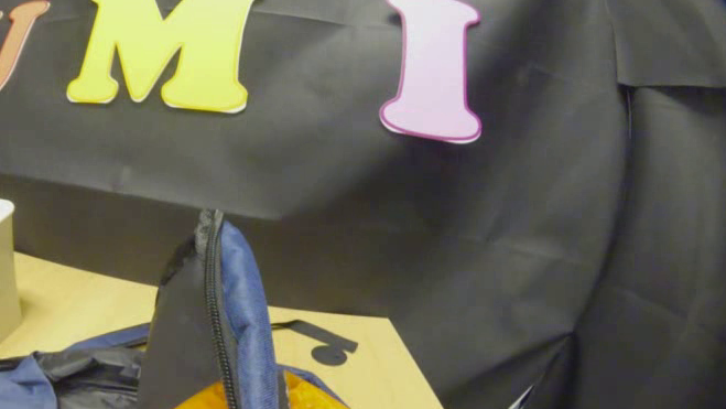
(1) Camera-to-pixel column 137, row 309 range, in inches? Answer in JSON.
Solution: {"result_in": 17.6}
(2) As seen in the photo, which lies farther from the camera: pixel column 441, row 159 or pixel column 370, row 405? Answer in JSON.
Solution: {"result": "pixel column 441, row 159"}
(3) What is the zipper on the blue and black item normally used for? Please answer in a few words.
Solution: Opening and closing it
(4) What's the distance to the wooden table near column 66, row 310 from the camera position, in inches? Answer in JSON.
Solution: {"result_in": 14.7}
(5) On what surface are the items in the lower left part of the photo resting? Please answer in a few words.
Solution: A light wooden table
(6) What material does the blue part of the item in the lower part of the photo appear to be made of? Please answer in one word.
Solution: Fabric
